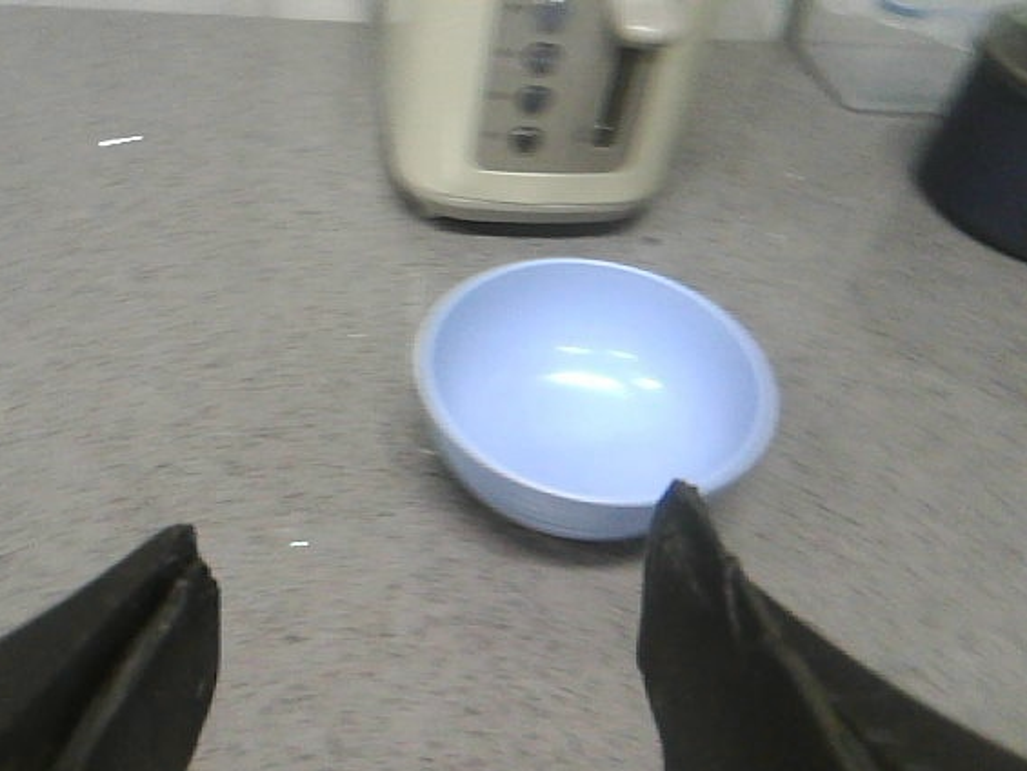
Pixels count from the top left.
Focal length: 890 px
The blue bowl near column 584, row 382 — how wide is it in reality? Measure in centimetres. 13.1cm
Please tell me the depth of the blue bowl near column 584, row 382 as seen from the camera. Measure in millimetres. 394mm
